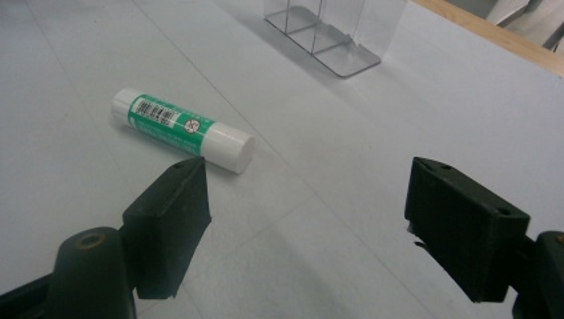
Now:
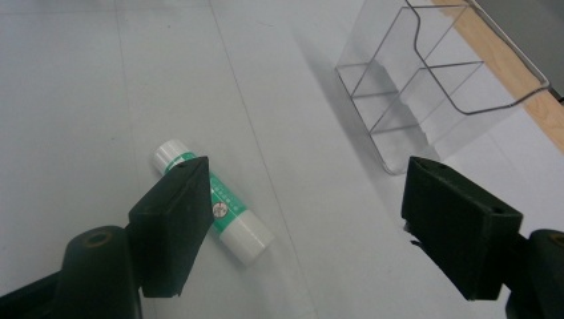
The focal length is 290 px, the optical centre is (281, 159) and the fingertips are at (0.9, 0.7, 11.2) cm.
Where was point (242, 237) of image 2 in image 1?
[221, 141]
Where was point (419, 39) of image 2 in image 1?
out of view
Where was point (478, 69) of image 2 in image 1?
out of view
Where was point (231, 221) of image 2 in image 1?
[205, 131]
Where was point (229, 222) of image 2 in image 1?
[204, 133]
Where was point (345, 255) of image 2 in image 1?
[326, 146]
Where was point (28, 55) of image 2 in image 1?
out of view
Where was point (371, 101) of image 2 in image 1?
[305, 33]
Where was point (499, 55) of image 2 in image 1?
out of view
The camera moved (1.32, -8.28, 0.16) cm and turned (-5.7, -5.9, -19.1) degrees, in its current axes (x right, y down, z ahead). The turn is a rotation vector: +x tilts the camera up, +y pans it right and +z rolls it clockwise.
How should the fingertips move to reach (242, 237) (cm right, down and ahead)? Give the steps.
Same point in image 1: (221, 141)
Lens distortion: small
Without the rotation = (221, 141) rotated by (5.7, 5.9, 19.1) degrees = (264, 99)
Disparity in y = 99 - 237 = -138 px
Pixels from centre = 99 - 159 = -60 px
Depth = (focal length × move down - pixels from centre × move ahead) / disparity = (290 × (-8.28) - (-60) × 0.16) / (-138) = (-2401.2 - (-9.6)) / (-138) = -2391.6 / (-138) = 17.3 cm
Right of the camera = (x - centre x) × depth / focal length = (242 - 281) × 17.3 / 290 = -2.3 cm
Down from the camera = (y - centre y) × depth / focal length = (237 - 159) × 17.3 / 290 = 4.7 cm
From the fingertips = (right, down, depth) - fingertips = (-2.3, 4.7, 17.3) - (0.9, 0.7, 11.2) = (-3.2, 4.0, 6.1) cm
Between the fingers? no
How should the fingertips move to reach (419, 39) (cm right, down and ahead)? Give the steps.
Same point in image 1: out of view, so can't triangulate
Estimated depth ≈ 22.6 cm
Right of the camera ≈ 10.9 cm
Down from the camera ≈ -9.4 cm
From the fingertips = (right, down, depth) - fingertips = (10.9, -9.4, 22.6) - (0.9, 0.7, 11.2) = (10.0, -10.1, 11.4) cm
Between the fingers? no
